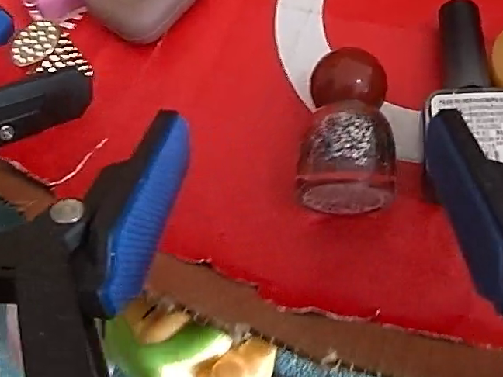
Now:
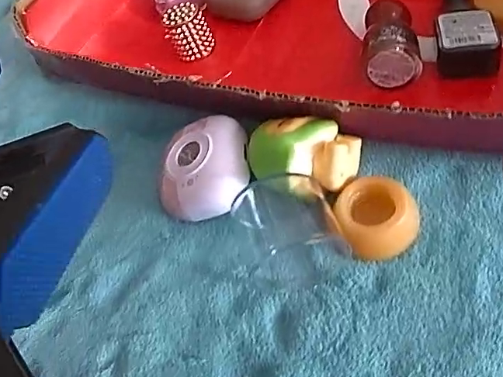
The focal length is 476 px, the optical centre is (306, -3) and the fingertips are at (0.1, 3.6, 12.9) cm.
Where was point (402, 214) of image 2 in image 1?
out of view
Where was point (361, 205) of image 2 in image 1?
out of view
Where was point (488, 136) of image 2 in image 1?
[486, 370]
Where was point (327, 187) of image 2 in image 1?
out of view
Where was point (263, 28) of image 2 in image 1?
[160, 56]
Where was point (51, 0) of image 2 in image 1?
out of view
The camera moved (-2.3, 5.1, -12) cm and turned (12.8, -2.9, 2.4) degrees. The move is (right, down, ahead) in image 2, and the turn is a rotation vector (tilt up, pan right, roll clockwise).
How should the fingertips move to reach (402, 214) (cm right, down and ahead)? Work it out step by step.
In image 1: out of view, so can't triangulate
Depth by eye ≈ 17.0 cm
Right of the camera ≈ 3.8 cm
Down from the camera ≈ 8.5 cm
From the fingertips = (right, down, depth) − fingertips = (3.8, 8.5, 17.0) − (0.1, 3.6, 12.9) = (3.7, 4.9, 4.1) cm
If I closed now, would that point be between the fingertips? no
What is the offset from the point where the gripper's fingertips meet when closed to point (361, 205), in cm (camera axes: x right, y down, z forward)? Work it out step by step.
In image 1: out of view, so can't triangulate
Depth by eye ≈ 18.0 cm
Right of the camera ≈ 2.2 cm
Down from the camera ≈ 8.5 cm
From the fingertips = (right, down, depth) − fingertips = (2.2, 8.5, 18.0) − (0.1, 3.6, 12.9) = (2.1, 4.9, 5.1) cm
If I closed now, would that point be between the fingertips? no
